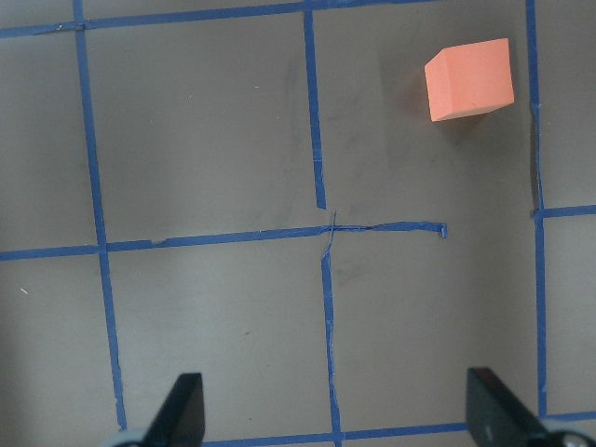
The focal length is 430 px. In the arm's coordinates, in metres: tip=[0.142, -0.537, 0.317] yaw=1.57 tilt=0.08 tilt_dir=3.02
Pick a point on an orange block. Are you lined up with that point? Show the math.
Orange block: at (468, 76)
Where the gripper would land: (310, 271)
Gap right in the image ≈ 0.150 m
Gap up in the image ≈ 0.189 m
Image right, in the arm's axes = (cos(yaw), sin(yaw)) = (cos(1.57), sin(1.57)) = (0.001, 1.000)
Image up, in the arm's axes = (-sin(yaw), cos(yaw)) = (-1.000, 0.001)
Move = gap right * image right + gap up * image up = 0.150 * (0.001, 1.000) + 0.189 * (-1.000, 0.001) = (-0.189, 0.150) m
Target = tip + move = (0.142, -0.537) + (-0.189, 0.150) = (-0.047, -0.387) m
Distance to move = sqrt((-0.189)^2 + 0.150^2) = 0.241 m
Lined up (within 0.02 m)? 0.241 >= 0.02, so no
